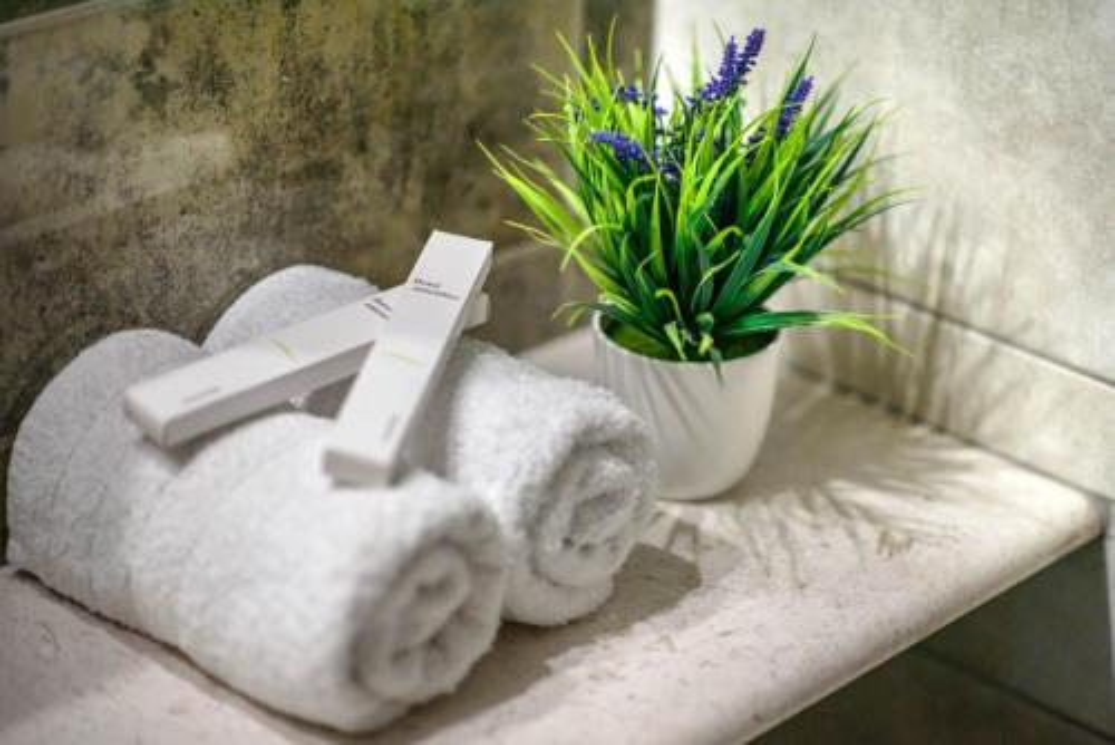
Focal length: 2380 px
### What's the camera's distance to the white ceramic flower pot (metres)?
1.37 m.

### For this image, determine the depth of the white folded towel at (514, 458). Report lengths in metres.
1.23 m.

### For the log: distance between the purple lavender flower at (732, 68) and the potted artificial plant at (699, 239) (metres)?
0.10 m.

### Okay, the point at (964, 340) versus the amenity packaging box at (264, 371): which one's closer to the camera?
The amenity packaging box at (264, 371).

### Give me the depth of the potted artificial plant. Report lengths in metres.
1.32 m.

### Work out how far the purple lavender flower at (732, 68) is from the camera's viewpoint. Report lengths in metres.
1.33 m.

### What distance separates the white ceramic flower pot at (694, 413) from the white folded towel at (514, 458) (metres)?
0.18 m.

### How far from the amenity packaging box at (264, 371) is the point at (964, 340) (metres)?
0.46 m.

